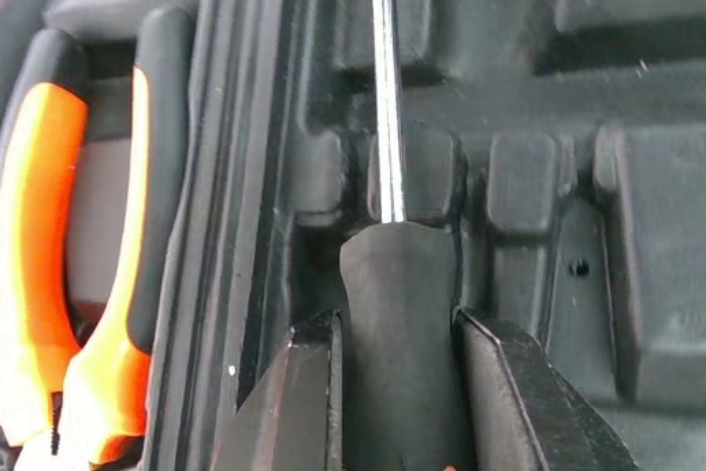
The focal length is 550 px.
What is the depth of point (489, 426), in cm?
7.5
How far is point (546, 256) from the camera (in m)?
0.097
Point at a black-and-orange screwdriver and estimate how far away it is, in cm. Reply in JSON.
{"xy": [407, 438], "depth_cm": 7.6}
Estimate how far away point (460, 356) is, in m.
0.089
